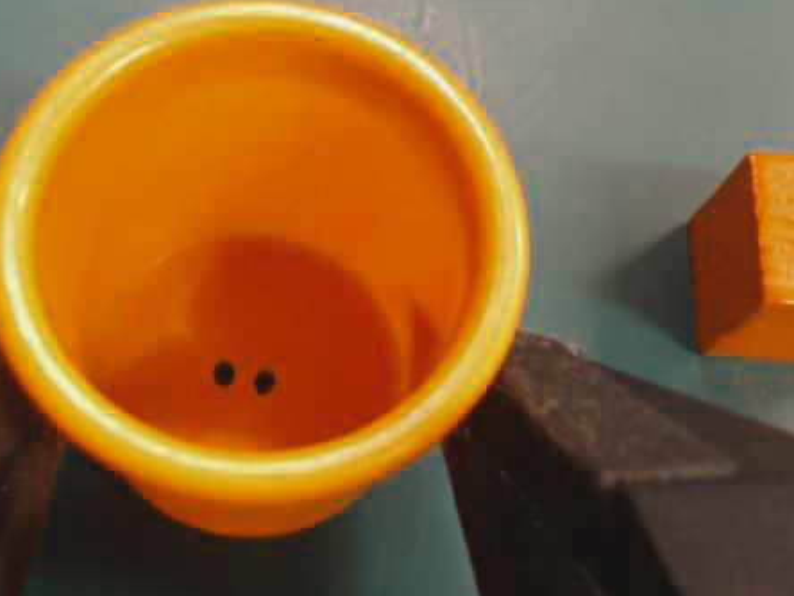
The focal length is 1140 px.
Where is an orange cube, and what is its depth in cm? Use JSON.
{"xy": [766, 255], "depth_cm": 16.5}
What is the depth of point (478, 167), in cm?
12.4
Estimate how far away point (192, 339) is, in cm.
16.6
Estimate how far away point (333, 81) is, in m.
0.135
